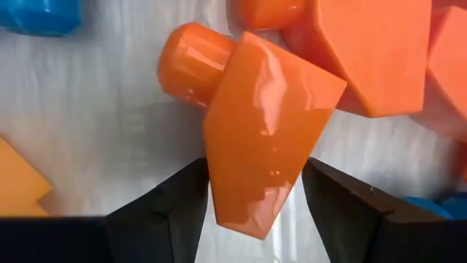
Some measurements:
**Question:** If the small blue block at [38, 17] were picked up and set down at the orange block at [274, 101], which way would it have moved across the image: left or right?
(a) left
(b) right
**Answer:** (b)

**Question:** On the screen, which way vertically is the small blue block at [38, 17] from the orange block at [274, 101]? Up or down?
(a) up
(b) down
**Answer:** (a)

